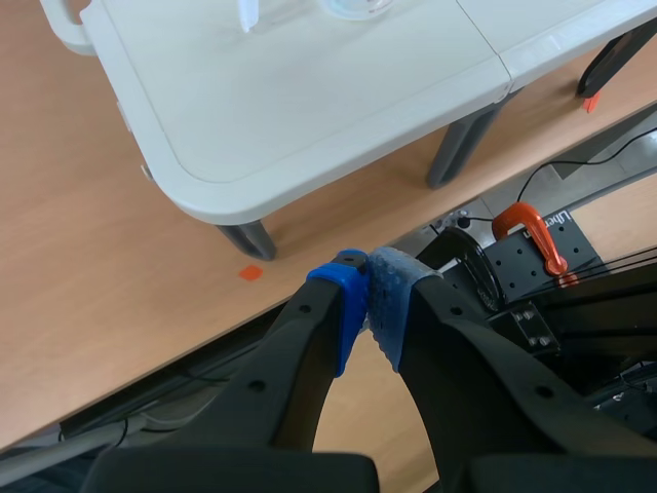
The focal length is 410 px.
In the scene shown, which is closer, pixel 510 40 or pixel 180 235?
pixel 510 40

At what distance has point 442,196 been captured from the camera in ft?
1.694

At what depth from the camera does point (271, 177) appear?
11.27 inches

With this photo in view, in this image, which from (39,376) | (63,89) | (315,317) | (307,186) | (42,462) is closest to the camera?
(315,317)

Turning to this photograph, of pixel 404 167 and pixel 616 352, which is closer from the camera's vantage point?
pixel 616 352

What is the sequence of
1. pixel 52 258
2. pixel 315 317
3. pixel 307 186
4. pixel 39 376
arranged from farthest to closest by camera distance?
pixel 52 258 > pixel 39 376 > pixel 307 186 > pixel 315 317

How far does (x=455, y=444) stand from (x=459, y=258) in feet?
1.369

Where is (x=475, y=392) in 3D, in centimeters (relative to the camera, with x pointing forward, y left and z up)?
(7.8, -2.8, -2.7)

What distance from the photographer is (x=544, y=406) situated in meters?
0.064

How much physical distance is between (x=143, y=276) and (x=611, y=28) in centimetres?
52.7

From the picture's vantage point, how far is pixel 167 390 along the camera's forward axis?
647 millimetres

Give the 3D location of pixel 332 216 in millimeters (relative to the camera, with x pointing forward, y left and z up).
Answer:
(510, 0, 48)

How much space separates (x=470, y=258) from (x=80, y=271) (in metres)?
0.472

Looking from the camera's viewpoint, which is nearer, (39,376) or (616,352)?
(616,352)

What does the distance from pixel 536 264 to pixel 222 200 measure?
0.374 metres

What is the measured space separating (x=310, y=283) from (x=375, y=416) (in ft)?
1.287

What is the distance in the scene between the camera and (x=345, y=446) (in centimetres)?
44.8

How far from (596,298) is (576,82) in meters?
0.374

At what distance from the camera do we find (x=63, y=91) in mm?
554

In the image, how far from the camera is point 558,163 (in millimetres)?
1299

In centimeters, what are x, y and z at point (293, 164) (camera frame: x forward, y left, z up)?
(28.8, 2.8, 6.4)

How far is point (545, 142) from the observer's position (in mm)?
533

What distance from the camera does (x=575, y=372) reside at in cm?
40.2
